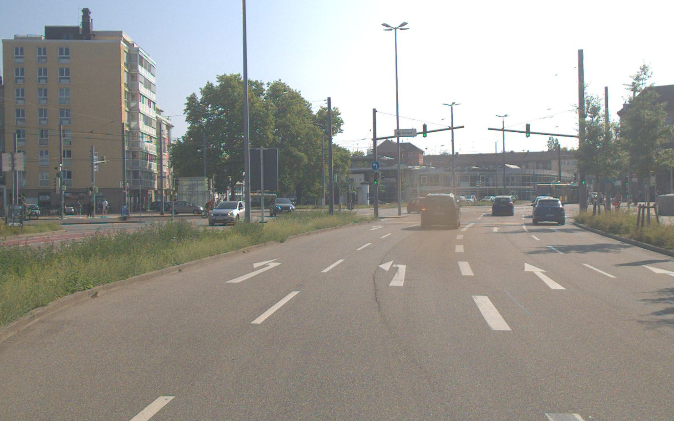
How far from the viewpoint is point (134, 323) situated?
8.07 metres

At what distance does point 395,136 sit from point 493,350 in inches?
1532

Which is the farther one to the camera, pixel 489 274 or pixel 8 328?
pixel 489 274

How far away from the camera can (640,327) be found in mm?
8180

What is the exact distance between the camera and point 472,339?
24.5 ft

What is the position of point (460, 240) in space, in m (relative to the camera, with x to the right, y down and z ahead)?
(4.52, 1.04, 24.24)

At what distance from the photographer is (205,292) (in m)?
10.8

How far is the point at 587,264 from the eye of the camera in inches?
619

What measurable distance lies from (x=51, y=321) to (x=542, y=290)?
755 cm

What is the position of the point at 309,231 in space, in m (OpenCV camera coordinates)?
(-1.12, 0.81, 27.27)

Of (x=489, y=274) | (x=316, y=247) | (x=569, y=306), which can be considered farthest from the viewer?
(x=316, y=247)

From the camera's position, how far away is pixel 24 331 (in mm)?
7677

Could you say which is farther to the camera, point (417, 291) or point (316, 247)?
point (316, 247)

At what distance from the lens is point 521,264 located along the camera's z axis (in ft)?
51.0

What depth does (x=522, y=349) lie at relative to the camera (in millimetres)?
6919

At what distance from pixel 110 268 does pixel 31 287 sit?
294cm

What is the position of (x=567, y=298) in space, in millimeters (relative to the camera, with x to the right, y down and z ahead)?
(3653, 1332, 10468)

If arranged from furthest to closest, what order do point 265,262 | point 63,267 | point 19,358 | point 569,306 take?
1. point 265,262
2. point 63,267
3. point 569,306
4. point 19,358

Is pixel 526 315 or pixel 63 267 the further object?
pixel 63 267

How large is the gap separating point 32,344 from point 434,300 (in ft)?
18.0

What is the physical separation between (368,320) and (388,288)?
299 cm

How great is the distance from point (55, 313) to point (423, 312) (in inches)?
190

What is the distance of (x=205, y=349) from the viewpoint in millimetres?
6794
